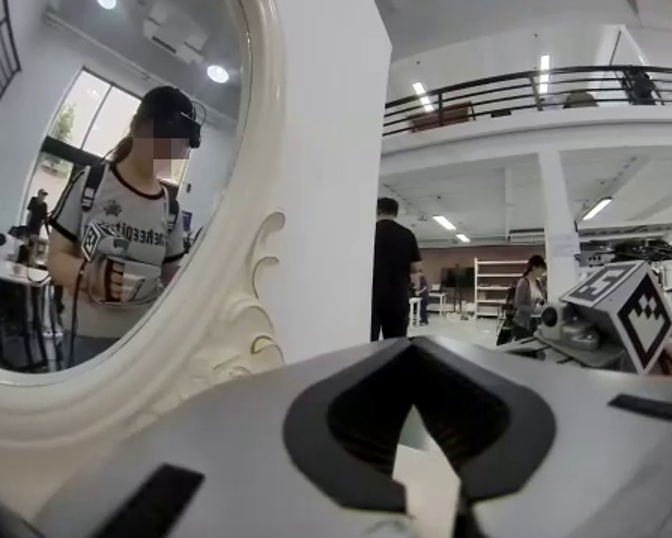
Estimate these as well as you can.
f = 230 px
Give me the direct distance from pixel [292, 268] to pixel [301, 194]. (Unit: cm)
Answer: About 12.9 cm.
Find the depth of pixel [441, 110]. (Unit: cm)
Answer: About 225.4 cm.
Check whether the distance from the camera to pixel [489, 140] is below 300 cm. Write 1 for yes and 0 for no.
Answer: 1
